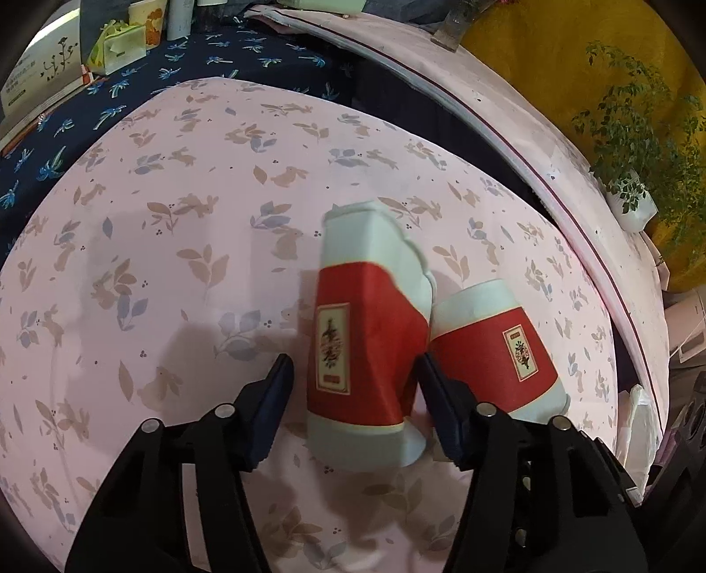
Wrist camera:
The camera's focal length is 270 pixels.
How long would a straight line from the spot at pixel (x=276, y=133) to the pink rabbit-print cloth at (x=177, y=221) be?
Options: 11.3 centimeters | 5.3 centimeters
11.3 centimeters
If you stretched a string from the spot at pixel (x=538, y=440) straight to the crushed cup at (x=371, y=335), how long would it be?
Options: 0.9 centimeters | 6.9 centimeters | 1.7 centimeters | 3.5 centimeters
6.9 centimeters
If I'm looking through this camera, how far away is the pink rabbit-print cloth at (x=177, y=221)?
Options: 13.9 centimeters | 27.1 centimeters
13.9 centimeters
